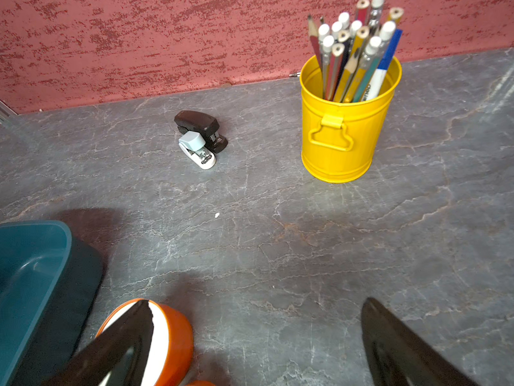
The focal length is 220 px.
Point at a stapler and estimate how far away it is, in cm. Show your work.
Position in the image: (191, 121)
Opposite edges: (177, 113), (227, 143)
Size in the image = √((227 − 177)² + (143 − 113)²) = 58 px
Real size ≈ 9.7 cm
Depth = focal length × real size / size in the image = 220 × 9.7 / 58 = 36.8 cm
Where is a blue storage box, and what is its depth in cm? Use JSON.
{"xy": [24, 276], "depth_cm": 28.9}
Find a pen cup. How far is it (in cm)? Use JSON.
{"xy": [341, 127], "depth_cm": 20.4}
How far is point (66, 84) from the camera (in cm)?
53.2
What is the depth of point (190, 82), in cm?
49.6
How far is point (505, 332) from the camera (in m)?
0.18
